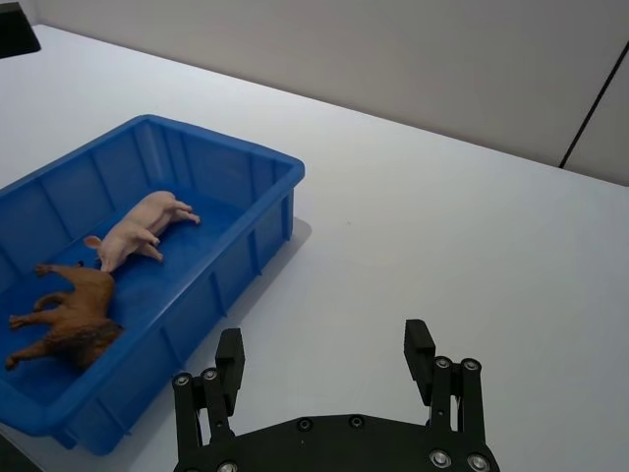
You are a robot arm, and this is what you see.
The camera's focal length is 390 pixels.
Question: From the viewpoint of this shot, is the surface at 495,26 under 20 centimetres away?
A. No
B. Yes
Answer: A. No

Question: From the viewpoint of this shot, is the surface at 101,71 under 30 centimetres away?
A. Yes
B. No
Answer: B. No

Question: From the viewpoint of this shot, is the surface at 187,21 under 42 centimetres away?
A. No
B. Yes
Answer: A. No

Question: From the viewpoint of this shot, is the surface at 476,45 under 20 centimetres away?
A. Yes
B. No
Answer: B. No

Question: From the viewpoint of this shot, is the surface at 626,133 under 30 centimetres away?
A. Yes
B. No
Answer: B. No

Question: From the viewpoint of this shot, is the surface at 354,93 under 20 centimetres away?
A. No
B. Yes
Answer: A. No

